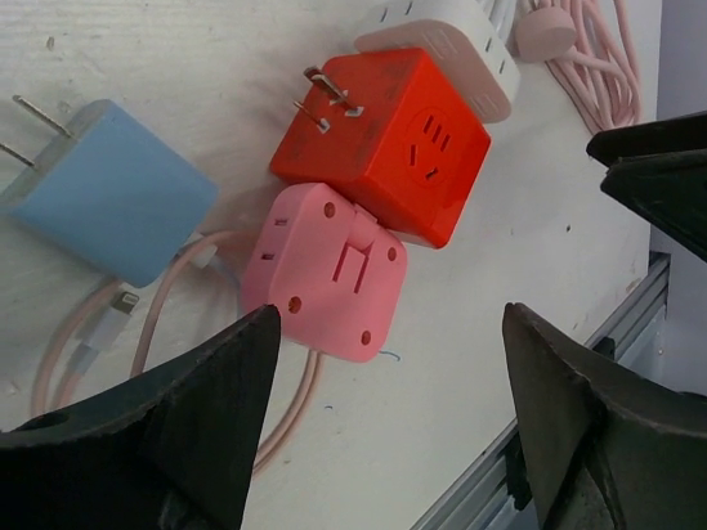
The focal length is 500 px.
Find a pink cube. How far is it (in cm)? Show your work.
Position in the image: (329, 269)
Endpoints: (299, 344), (356, 206)
Apparent size = sqrt((356 - 299)^2 + (344 - 206)^2) = 149 px
True size: about 5.4 cm
Depth = focal length * true size / apparent size = 500 * 5.4 / 149 = 18.1 cm
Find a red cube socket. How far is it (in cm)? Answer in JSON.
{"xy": [393, 147], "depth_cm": 17.9}
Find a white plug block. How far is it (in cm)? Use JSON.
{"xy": [444, 31], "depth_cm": 18.2}
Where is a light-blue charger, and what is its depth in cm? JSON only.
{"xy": [110, 191], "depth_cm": 14.2}
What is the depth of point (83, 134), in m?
0.136
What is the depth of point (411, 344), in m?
0.299
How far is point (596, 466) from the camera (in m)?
0.076
